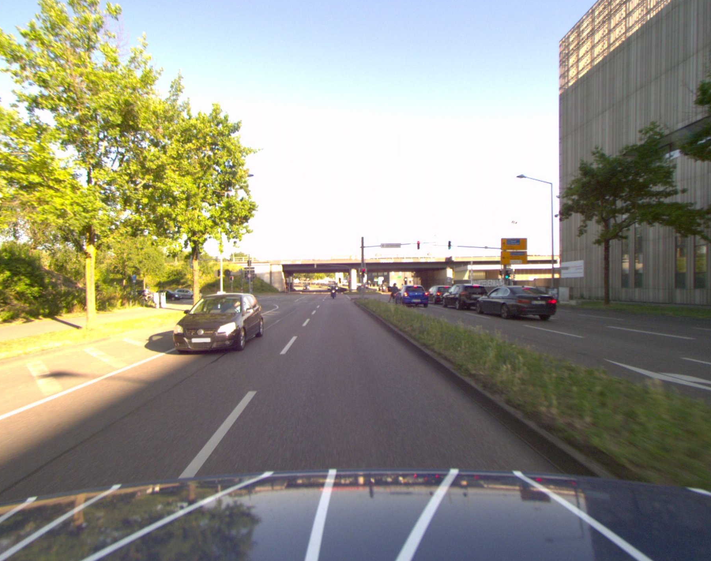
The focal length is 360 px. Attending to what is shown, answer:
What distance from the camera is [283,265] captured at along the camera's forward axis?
77.8 meters

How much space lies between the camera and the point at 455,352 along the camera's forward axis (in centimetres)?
727

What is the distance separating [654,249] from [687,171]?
5.60 m

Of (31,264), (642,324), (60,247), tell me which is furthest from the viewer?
(60,247)

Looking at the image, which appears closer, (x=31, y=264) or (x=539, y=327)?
(x=539, y=327)

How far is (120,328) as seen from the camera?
14209 mm

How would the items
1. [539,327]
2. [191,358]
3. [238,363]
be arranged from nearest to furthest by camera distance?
[238,363] → [191,358] → [539,327]

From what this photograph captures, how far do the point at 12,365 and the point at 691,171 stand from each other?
36499mm

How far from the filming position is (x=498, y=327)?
1348 cm

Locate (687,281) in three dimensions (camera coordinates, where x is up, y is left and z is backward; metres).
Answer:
(-0.07, -22.42, -26.04)

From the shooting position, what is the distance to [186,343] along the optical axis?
7993 millimetres

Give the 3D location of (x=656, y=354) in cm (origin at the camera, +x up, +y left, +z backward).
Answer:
(-169, -672, -852)

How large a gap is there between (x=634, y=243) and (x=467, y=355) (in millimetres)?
31282

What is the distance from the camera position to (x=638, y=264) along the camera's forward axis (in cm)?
3029

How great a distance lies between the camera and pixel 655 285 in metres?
28.5

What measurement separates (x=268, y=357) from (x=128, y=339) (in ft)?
22.4

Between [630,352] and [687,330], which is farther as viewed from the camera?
[687,330]

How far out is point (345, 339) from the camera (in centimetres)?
1096

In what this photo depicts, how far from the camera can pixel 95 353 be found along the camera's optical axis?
9.59m

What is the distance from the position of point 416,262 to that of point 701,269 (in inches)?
2102

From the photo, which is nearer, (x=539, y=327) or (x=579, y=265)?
(x=539, y=327)

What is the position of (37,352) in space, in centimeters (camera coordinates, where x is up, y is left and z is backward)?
(-194, 866, -915)

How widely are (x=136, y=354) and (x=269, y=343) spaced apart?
357 centimetres
